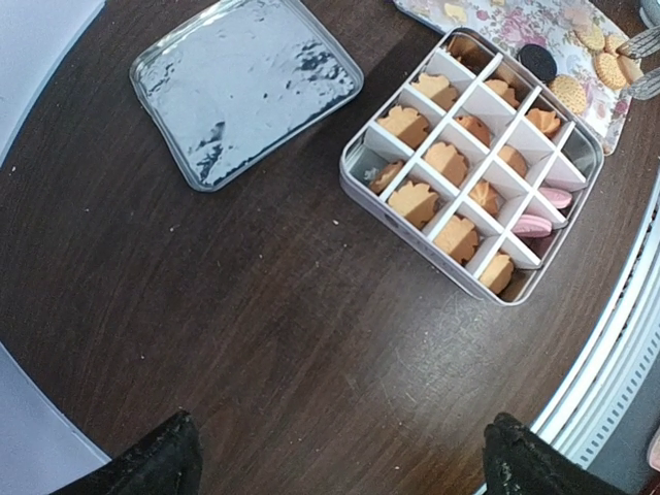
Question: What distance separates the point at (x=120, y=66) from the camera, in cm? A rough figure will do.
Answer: approximately 30 centimeters

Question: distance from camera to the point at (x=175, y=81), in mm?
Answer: approximately 294 millimeters

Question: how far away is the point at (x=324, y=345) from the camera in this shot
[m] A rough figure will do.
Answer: approximately 0.30 meters

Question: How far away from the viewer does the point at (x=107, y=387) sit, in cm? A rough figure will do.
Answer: approximately 30 centimeters

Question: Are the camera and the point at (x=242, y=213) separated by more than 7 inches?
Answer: yes

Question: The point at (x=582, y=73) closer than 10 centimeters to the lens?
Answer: no

